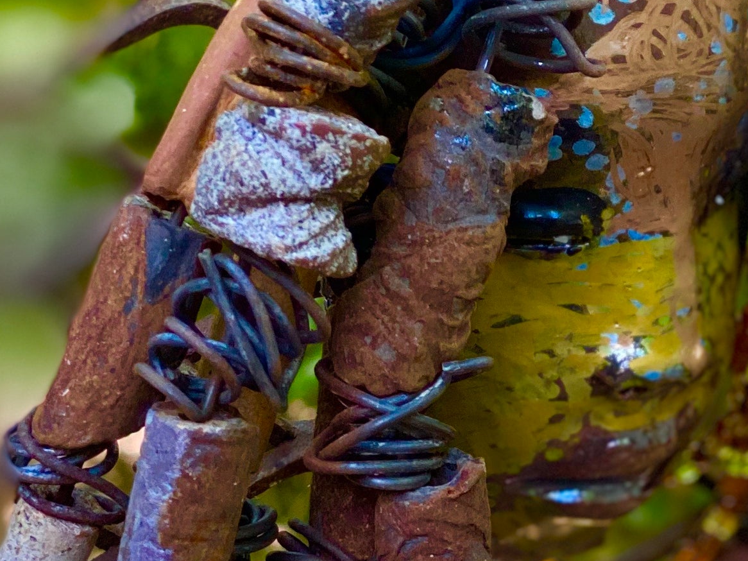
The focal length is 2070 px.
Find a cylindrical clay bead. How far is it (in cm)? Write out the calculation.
Pixel: (429, 259)
Endpoints: (324, 531), (499, 83)
Apparent span = √((499 - 324)² + (531 - 83)²) = 481 px
Physical span ≈ 4.6 cm
Distance from the camera = focal length · physical span / apparent span = 2070 · 4.6 / 481 = 19.8 cm
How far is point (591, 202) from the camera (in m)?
0.215
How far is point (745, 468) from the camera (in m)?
0.253
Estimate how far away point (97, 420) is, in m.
0.200
